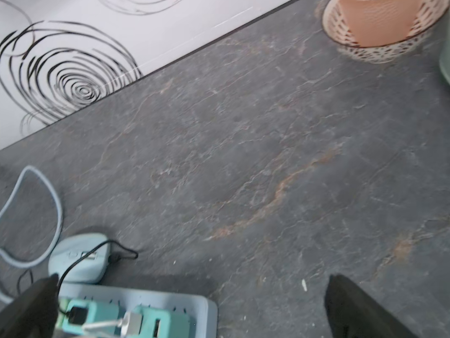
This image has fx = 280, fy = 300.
If you moved straight from the lens to each object at the same pace, which trip, to the light blue wireless mouse near (89,271) or the green charger near (164,333), would be slower?
=> the light blue wireless mouse
If this were one lens of a stereo pair, which would show the smaller disparity between left and right images: the green charger near (164,333) or the light blue wireless mouse near (89,271)?
=> the light blue wireless mouse
Drawing a vertical line through the green charger near (164,333), how many of the light blue wireless mouse near (89,271) and the green charger near (164,333) lie strictly to its right in the picture: one or none?
=> none
Suppose the green charger near (164,333) leans over sideways onto the light blue wireless mouse near (89,271). Which side of the green charger near (164,333) should be propped, right or left, camera's view?
=> left
